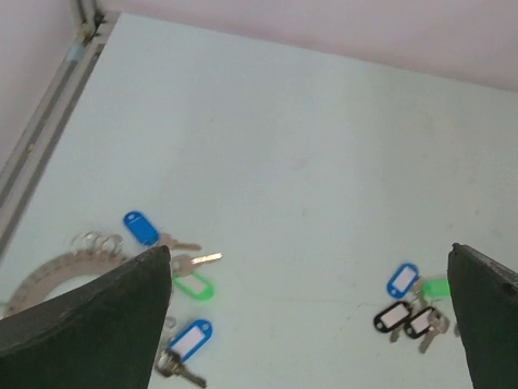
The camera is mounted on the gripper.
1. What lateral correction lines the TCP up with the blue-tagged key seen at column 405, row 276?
10.5 centimeters to the right
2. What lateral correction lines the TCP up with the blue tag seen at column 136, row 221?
19.1 centimeters to the left
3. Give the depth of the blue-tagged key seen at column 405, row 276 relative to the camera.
53.4 centimeters
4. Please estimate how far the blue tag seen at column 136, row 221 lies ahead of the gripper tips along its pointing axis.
22.8 centimeters
